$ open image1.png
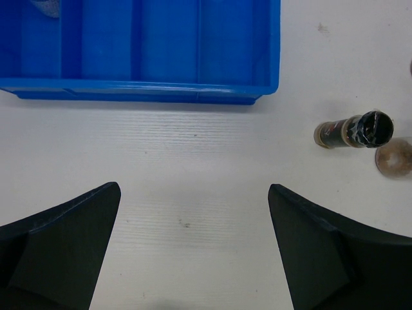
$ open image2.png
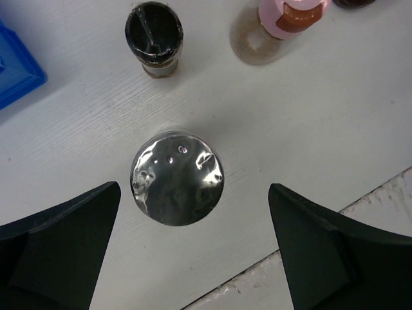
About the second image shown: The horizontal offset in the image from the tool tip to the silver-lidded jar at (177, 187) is nine millimetres left.
